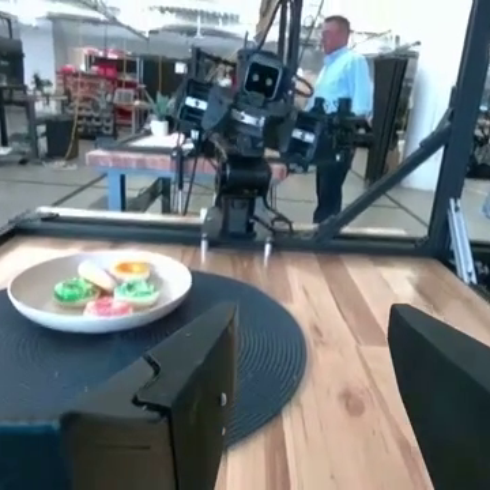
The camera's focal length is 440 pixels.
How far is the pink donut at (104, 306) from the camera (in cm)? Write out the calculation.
Actual size ~ 4.5 cm
Edges: (86, 306), (131, 306)
Apparent size = 131 - 86 = 45 px
Depth = focal length * actual size / apparent size = 440 * 4.5 / 45 = 44.0 cm
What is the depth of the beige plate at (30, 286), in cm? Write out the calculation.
Actual size ~ 19.0 cm
Edges: (8, 291), (188, 291)
Apparent size = 188 - 8 = 180 px
Depth = focal length * actual size / apparent size = 440 * 19.0 / 180 = 46.4 cm
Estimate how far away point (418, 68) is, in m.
4.524
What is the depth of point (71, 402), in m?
0.357
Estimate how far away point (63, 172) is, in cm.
484.3
